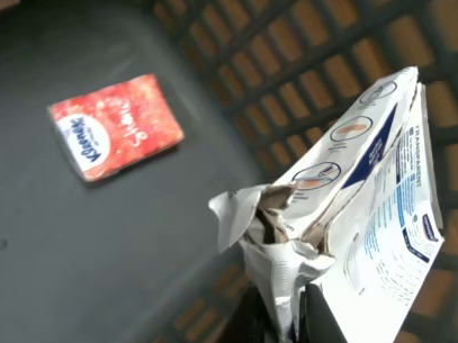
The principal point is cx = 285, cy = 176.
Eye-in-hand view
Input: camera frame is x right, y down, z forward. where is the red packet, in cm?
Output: [-11.5, -3.5, 25.0]
